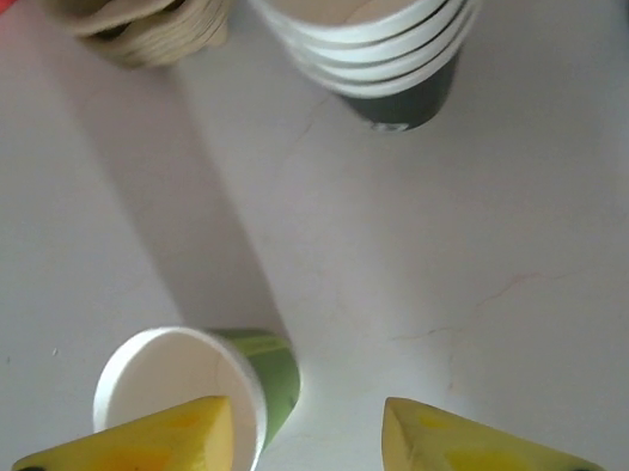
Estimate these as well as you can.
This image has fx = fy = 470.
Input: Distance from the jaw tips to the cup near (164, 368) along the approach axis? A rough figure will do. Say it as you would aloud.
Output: One hundred thirteen millimetres
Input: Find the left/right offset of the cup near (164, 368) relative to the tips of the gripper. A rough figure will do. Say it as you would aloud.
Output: Seventy-one millimetres left
